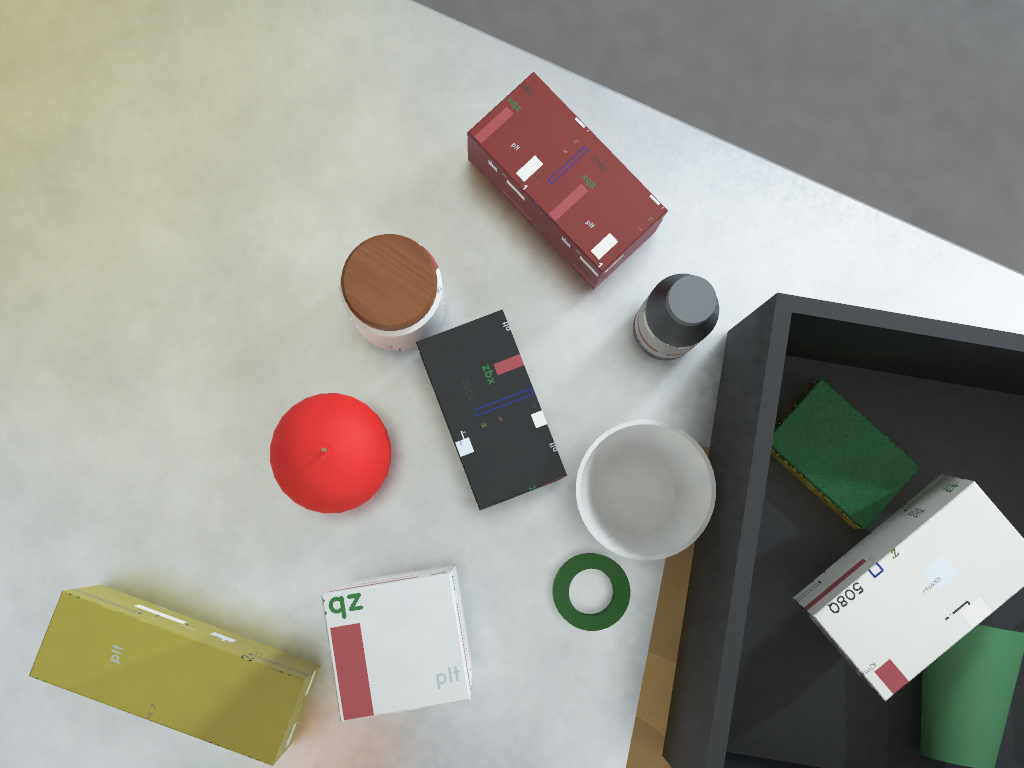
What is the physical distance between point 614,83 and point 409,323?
0.883m

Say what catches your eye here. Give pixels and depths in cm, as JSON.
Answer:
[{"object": "box", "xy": [491, 409], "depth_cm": 92.3}]

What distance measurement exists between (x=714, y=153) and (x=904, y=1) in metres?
0.299

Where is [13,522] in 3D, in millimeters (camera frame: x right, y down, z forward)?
(-347, 96, 984)

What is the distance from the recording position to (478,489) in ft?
3.012

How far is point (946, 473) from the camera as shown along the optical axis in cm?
99.9

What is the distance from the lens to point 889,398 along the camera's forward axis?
1.003 meters

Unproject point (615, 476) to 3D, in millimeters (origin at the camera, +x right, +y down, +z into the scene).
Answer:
(73, 65, 992)

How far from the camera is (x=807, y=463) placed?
3.185 ft

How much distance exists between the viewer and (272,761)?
882mm

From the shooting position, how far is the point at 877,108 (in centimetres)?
143.4

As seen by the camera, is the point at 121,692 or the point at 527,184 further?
the point at 527,184

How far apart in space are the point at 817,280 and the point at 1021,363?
0.178m

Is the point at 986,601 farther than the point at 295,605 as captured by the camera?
No

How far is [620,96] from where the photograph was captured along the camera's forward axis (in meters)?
1.024

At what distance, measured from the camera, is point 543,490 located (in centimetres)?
99.5

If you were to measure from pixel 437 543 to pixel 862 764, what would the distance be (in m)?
0.331

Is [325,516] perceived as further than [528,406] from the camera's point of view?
Yes
